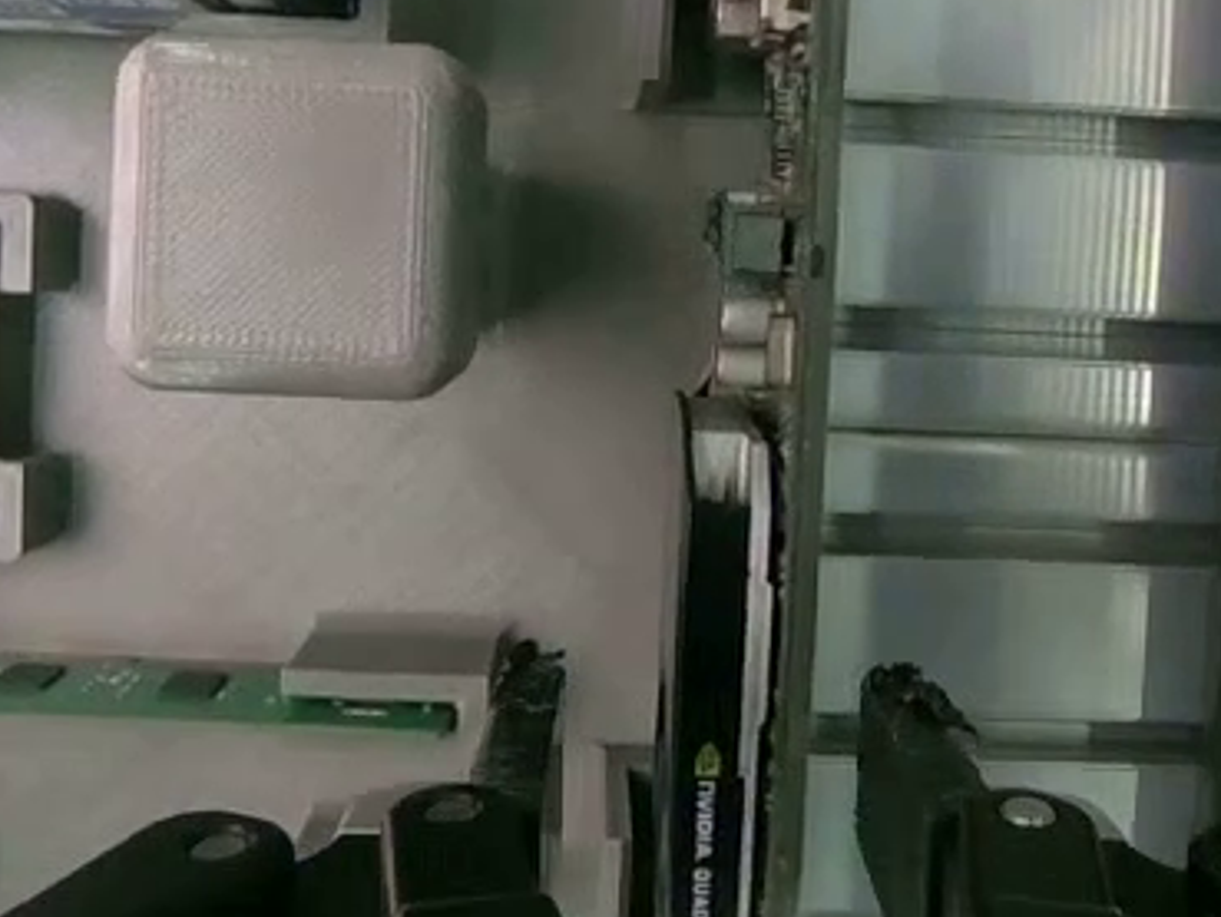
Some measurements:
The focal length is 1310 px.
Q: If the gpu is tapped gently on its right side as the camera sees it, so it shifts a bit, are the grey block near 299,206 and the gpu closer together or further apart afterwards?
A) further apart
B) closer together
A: B)
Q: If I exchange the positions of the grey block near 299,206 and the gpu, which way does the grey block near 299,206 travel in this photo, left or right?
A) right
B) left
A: A)
